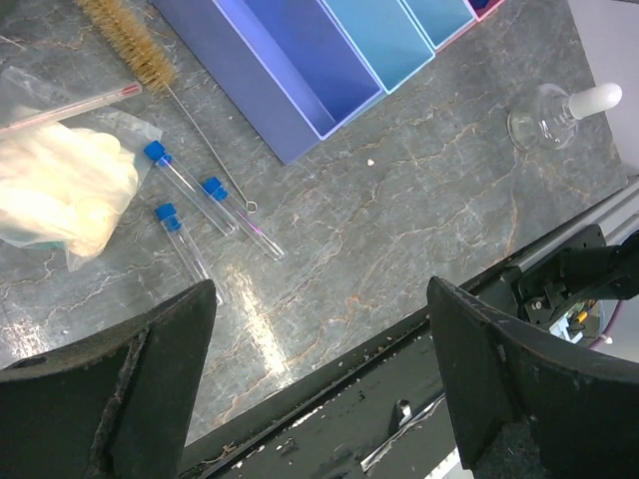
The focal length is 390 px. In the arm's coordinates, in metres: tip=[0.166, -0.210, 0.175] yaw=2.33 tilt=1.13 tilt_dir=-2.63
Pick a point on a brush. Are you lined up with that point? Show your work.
Brush: at (130, 37)
Going straight down, the gripper lands at: (220, 302)
Gap right in the picture ~ -0.078 m
Gap up in the picture ~ 0.181 m
Picture right, in the arm's axes = (cos(yaw), sin(yaw)) = (cos(2.33), sin(2.33)) = (-0.688, 0.725)
Picture up, in the arm's axes = (-sin(yaw), cos(yaw)) = (-0.725, -0.688)
Move = gap right * picture right + gap up * picture up = -0.078 * (-0.688, 0.725) + 0.181 * (-0.725, -0.688) = (-0.078, -0.181) m
Target = tip + move = (0.166, -0.210) + (-0.078, -0.181) = (0.088, -0.391) m
Distance to move = sqrt((-0.078)**2 + (-0.181)**2) = 0.197 m
Lined up (within 0.02 m)? 0.197 >= 0.02, so no
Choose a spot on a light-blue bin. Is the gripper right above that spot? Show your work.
Light-blue bin: at (391, 44)
Going straight down, the gripper lands at: (220, 302)
Gap right in the picture ~ 0.129 m
Gap up in the picture ~ 0.229 m
Picture right, in the arm's axes = (cos(yaw), sin(yaw)) = (cos(2.33), sin(2.33)) = (-0.688, 0.725)
Picture up, in the arm's axes = (-sin(yaw), cos(yaw)) = (-0.725, -0.688)
Move = gap right * picture right + gap up * picture up = 0.129 * (-0.688, 0.725) + 0.229 * (-0.725, -0.688) = (-0.255, -0.064) m
Target = tip + move = (0.166, -0.210) + (-0.255, -0.064) = (-0.089, -0.274) m
Distance to move = sqrt((-0.255)**2 + (-0.064)**2) = 0.263 m
Lined up (within 0.02 m)? 0.263 >= 0.02, so no
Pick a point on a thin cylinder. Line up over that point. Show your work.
Thin cylinder: at (214, 187)
Going straight down, the gripper lands at: (220, 302)
Gap right in the picture ~ -0.012 m
Gap up in the picture ~ 0.085 m
Picture right, in the arm's axes = (cos(yaw), sin(yaw)) = (cos(2.33), sin(2.33)) = (-0.688, 0.725)
Picture up, in the arm's axes = (-sin(yaw), cos(yaw)) = (-0.725, -0.688)
Move = gap right * picture right + gap up * picture up = -0.012 * (-0.688, 0.725) + 0.085 * (-0.725, -0.688) = (-0.053, -0.067) m
Target = tip + move = (0.166, -0.210) + (-0.053, -0.067) = (0.113, -0.277) m
Distance to move = sqrt((-0.053)**2 + (-0.067)**2) = 0.085 m
Lined up before moving (within 0.02 m)? 0.085 >= 0.02, so no
